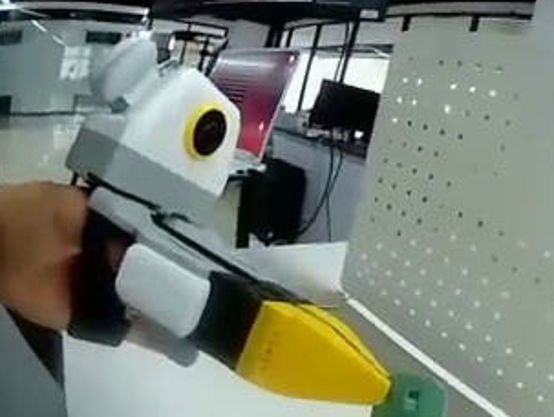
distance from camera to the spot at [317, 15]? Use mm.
653
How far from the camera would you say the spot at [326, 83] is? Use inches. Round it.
110
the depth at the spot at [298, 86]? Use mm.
4923
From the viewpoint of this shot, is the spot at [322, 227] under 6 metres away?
yes
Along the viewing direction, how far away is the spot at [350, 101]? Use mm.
2823
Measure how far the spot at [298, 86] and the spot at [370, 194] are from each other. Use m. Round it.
4.71
